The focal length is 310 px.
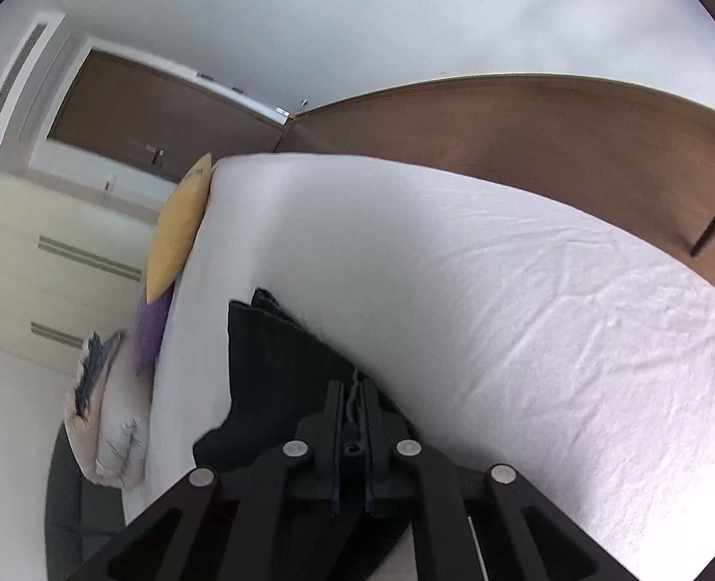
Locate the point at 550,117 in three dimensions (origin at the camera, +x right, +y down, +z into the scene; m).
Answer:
(0.546, -0.495, 0.658)

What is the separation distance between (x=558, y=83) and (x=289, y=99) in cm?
184.9

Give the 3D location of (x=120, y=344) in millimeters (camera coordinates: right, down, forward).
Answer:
(-1121, 240, 1153)

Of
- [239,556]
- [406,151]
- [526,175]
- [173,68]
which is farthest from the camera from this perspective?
[173,68]

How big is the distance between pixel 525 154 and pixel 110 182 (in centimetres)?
283.9

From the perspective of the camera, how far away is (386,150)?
119.6cm

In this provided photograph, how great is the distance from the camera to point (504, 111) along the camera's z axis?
2.583 feet

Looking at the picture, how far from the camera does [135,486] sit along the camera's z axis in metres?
0.948

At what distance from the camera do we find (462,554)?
0.138 feet

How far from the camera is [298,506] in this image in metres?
0.066

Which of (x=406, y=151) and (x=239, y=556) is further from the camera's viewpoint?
(x=406, y=151)

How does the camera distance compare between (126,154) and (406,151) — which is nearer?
(406,151)

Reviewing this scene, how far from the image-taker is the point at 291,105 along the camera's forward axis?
2.036 meters

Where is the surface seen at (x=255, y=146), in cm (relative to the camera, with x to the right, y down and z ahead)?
(-86.1, -123.8, 237.1)

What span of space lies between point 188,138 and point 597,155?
2692 millimetres

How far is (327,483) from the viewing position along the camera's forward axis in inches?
2.77

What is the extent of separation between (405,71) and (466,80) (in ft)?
0.991

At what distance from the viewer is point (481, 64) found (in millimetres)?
841

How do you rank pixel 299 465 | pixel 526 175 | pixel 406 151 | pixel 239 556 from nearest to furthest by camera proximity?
pixel 239 556
pixel 299 465
pixel 526 175
pixel 406 151

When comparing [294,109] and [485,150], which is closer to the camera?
[485,150]

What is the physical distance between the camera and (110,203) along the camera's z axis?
196.5 cm

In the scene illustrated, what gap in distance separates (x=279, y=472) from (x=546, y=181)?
82.6 cm

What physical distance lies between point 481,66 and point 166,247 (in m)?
1.218
